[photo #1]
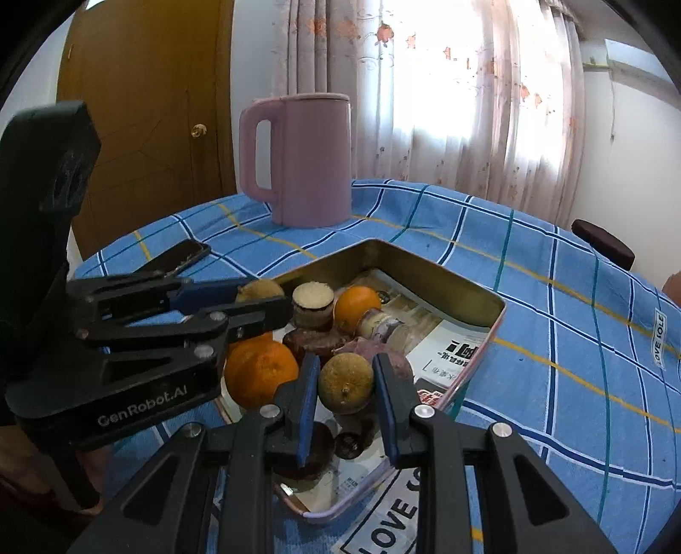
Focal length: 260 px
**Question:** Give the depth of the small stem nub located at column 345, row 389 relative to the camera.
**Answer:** 0.099 metres or so.

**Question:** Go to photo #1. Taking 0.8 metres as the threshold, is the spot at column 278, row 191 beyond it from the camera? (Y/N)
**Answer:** N

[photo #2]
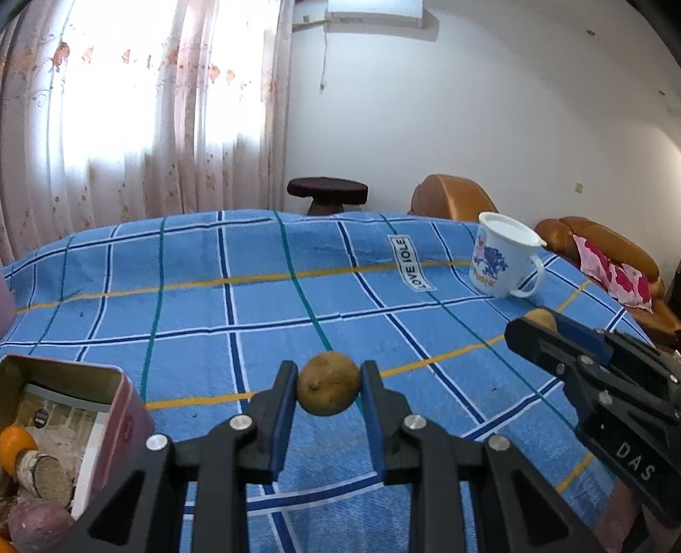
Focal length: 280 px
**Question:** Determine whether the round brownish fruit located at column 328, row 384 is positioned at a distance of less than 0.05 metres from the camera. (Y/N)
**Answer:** N

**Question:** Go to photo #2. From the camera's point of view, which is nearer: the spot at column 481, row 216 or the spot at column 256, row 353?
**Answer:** The spot at column 256, row 353 is the nearer one.

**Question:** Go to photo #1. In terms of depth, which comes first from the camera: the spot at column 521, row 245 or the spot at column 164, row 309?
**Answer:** The nearer one is the spot at column 164, row 309.

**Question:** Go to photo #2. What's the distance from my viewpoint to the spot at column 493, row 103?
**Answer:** Depth: 1.831 metres.

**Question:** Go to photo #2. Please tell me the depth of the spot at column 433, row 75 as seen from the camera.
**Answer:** It's 1.832 metres away.

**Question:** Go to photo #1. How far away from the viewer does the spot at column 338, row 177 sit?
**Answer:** Maybe 0.374 metres.

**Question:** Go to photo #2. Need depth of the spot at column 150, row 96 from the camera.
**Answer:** Maybe 0.843 metres.

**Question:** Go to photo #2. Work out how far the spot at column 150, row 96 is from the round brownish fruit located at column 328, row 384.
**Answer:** About 1.406 metres, straight-line.

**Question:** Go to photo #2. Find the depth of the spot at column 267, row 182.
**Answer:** About 2.090 metres.

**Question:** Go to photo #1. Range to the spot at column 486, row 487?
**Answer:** It's roughly 0.050 metres from the lens.

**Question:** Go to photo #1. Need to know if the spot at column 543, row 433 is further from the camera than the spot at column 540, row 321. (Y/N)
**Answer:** N

